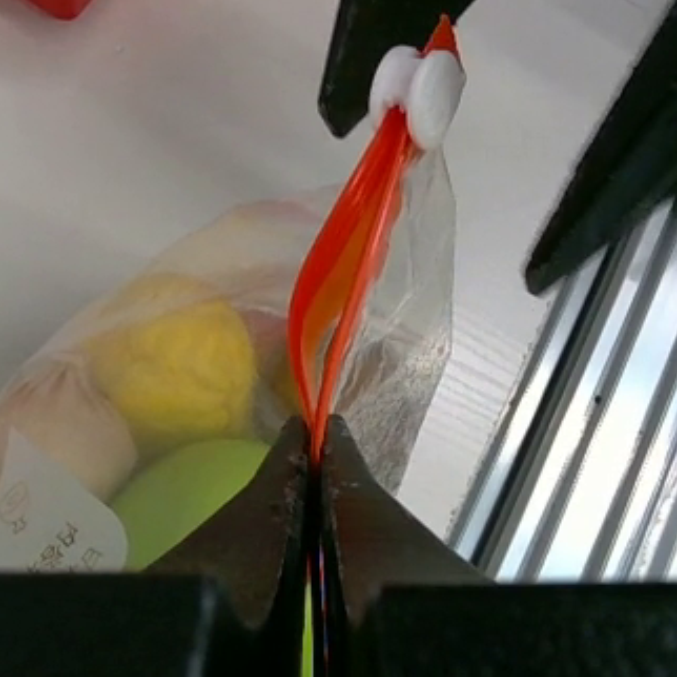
Q: What left-right shift would put the TCP in line with the yellow fruit located at 173,354 (inches)?
A: Left: 1.7 in.
Q: Report the distance the bag located at 303,305 lies ahead of the fingertips along the gripper's heading. Report lengths in inches.
A: 0.5 in.
Q: What depth does the camera see the yellow fruit located at 173,354 at (inches)?
A: 9.6 in.
